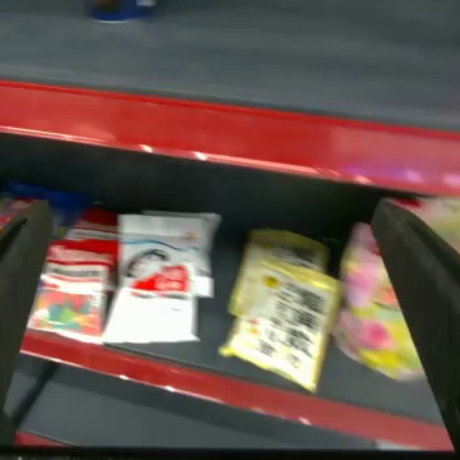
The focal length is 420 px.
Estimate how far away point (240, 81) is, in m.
0.318
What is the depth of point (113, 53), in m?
0.370
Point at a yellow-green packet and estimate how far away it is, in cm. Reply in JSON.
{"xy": [283, 313], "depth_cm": 63.6}
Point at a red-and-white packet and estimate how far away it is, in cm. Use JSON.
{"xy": [70, 288], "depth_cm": 67.2}
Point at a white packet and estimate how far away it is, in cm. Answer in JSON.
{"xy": [159, 276], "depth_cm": 66.7}
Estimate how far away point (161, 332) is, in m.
0.633
